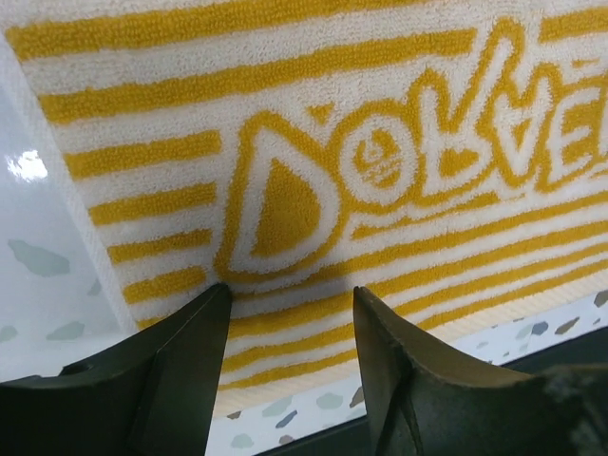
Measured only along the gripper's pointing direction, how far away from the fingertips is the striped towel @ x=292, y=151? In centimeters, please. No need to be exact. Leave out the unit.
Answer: 3
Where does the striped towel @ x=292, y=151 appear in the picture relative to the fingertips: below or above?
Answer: above
